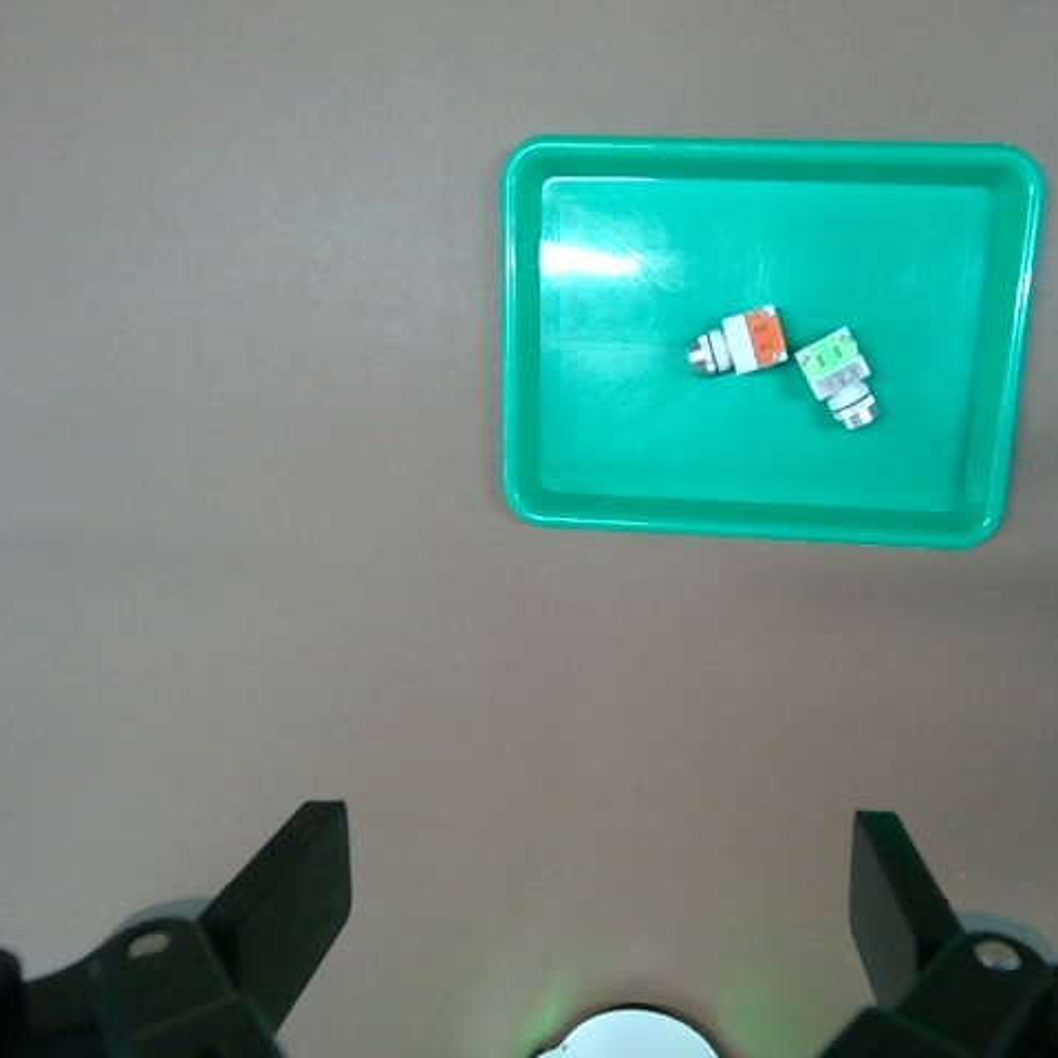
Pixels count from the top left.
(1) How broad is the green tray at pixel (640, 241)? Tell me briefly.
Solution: Around 0.335 meters, I'd say.
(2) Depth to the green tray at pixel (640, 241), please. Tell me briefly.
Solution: Around 0.567 meters.
